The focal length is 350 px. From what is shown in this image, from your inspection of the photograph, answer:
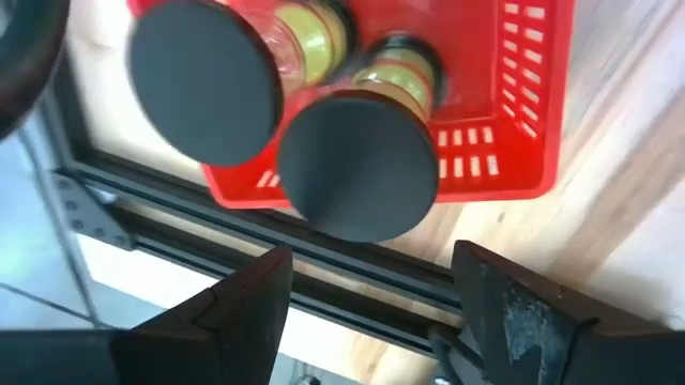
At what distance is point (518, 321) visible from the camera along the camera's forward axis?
0.241 ft

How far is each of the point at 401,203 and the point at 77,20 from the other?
0.234m

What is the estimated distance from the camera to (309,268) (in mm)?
266

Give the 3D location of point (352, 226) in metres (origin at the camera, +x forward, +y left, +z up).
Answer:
(0.116, -0.003, -0.010)

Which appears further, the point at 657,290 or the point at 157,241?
the point at 157,241

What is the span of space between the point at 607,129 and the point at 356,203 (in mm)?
138

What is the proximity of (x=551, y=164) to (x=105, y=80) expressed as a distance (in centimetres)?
26.4

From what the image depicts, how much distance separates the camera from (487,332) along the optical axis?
8.6 centimetres

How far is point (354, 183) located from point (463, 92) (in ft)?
0.314

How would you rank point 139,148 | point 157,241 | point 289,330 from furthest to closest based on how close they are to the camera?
1. point 289,330
2. point 157,241
3. point 139,148

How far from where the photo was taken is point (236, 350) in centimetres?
6.4

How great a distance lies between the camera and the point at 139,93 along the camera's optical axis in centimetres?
9.6

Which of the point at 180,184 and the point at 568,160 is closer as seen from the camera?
the point at 568,160

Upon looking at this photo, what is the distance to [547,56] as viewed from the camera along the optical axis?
0.370 feet

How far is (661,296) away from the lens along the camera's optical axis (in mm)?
206

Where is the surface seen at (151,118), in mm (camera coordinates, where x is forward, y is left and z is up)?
(99, 55, 22)

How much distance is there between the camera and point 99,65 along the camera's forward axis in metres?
0.223

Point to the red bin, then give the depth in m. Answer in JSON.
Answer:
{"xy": [531, 118], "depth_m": 0.130}
